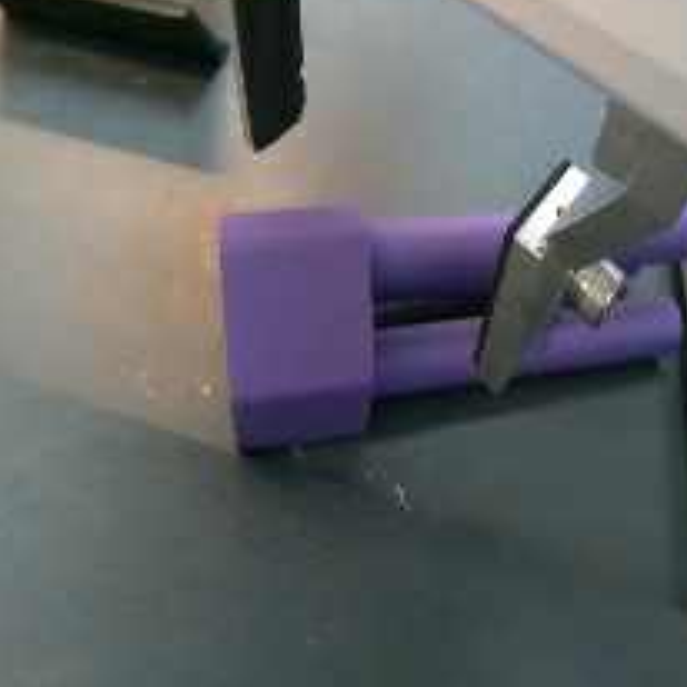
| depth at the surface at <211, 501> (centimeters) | 13 |
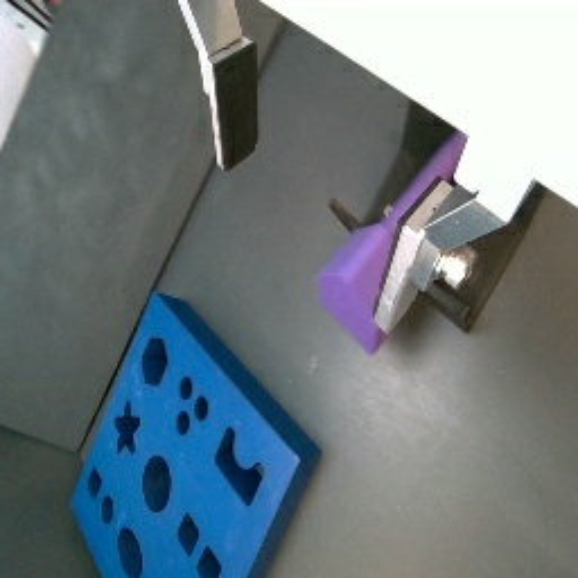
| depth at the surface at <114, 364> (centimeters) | 50 |
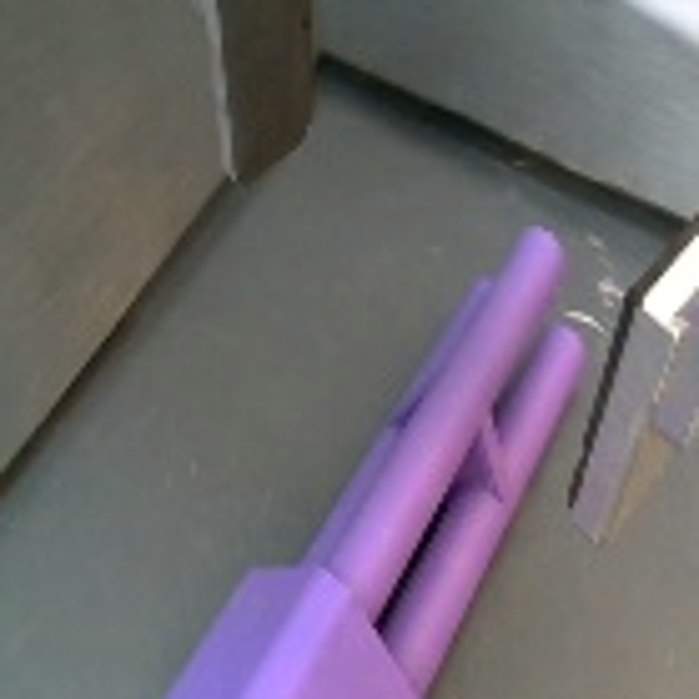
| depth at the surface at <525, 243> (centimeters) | 23 |
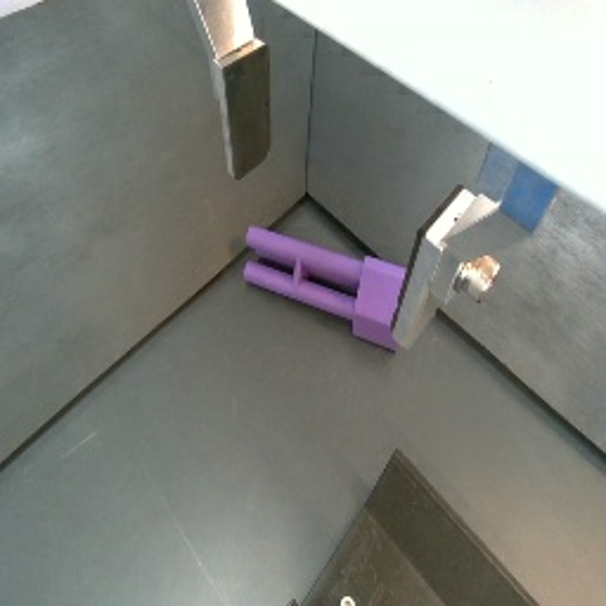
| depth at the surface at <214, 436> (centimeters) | 29 |
